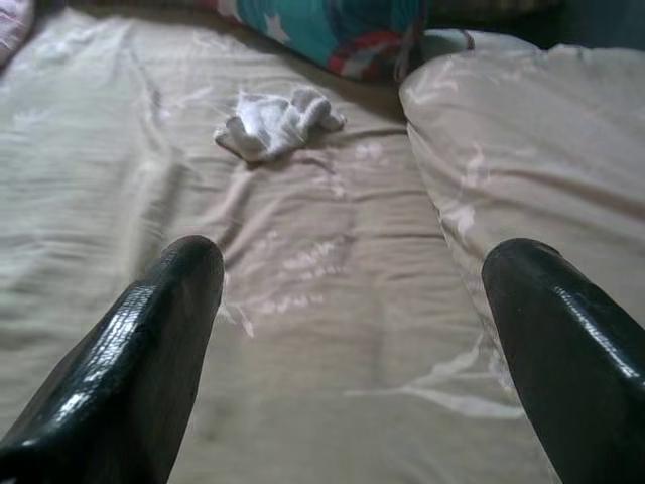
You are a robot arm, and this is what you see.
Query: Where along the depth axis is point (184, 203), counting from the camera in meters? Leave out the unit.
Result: 0.510
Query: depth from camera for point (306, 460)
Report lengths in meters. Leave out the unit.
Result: 0.316
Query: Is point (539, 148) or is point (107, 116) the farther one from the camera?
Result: point (107, 116)
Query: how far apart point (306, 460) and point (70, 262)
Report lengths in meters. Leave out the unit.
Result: 0.319
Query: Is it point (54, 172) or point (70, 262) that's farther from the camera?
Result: point (54, 172)
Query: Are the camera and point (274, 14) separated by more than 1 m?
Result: No
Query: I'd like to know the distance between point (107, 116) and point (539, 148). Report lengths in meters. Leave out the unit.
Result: 0.603
